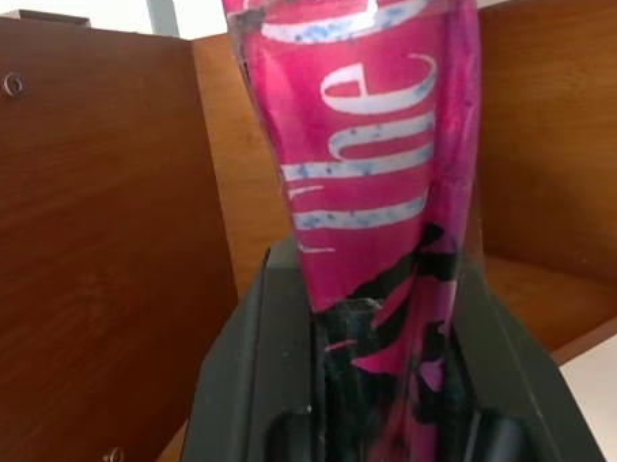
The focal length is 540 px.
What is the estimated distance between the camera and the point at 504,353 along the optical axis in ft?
0.228

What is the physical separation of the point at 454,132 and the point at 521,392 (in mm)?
32

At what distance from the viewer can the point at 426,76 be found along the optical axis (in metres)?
0.058

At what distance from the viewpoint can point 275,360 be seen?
0.065m

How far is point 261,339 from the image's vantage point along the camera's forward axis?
68 millimetres

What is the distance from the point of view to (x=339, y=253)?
0.201ft

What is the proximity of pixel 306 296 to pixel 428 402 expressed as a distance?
0.068ft

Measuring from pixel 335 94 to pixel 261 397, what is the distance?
0.115 ft

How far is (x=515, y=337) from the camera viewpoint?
72mm

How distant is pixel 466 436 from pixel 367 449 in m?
0.012

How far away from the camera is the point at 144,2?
56.7 cm

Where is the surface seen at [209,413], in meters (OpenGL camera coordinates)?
(-0.011, -0.021, -0.061)

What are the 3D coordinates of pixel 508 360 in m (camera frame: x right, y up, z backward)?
(0.025, -0.016, -0.069)

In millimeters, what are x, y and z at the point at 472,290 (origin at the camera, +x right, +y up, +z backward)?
(24, -9, -78)

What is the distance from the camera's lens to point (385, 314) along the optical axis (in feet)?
0.205

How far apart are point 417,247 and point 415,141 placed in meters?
0.013

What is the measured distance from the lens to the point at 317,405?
0.208 ft
